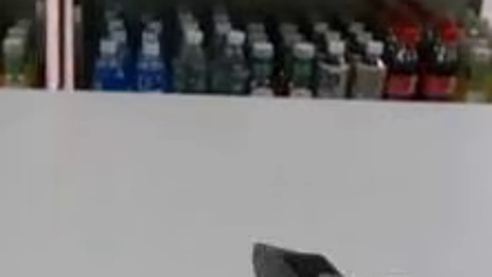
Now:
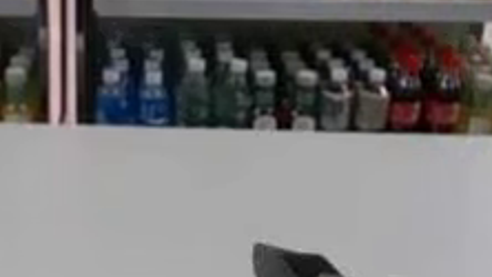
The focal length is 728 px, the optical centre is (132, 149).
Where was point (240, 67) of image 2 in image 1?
[237, 39]
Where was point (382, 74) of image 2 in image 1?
[379, 47]
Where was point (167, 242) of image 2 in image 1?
[160, 205]
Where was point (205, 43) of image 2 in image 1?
[202, 15]
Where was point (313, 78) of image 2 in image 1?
[310, 51]
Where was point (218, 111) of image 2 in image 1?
[215, 83]
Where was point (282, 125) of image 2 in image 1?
[280, 94]
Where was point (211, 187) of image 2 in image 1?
[204, 152]
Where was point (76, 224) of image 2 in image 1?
[71, 187]
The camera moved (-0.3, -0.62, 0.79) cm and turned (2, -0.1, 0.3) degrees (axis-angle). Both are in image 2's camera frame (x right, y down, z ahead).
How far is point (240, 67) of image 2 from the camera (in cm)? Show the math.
Same point in image 1: (237, 39)
Lens distortion: small
With the camera's turn undone = (237, 39) rotated by (-2, 0.1, -0.3) degrees = (237, 64)
Disparity in x = 237 - 240 = -3 px, too small to triangulate
Depth by eye ≈ 138.5 cm
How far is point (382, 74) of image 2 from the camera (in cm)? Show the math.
Same point in image 1: (379, 47)
Lens distortion: small
With the camera's turn undone = (379, 47) rotated by (-2, 0.1, -0.3) degrees = (379, 71)
Disparity in x = 379 - 382 = -3 px, too small to triangulate
Depth by eye ≈ 138.9 cm
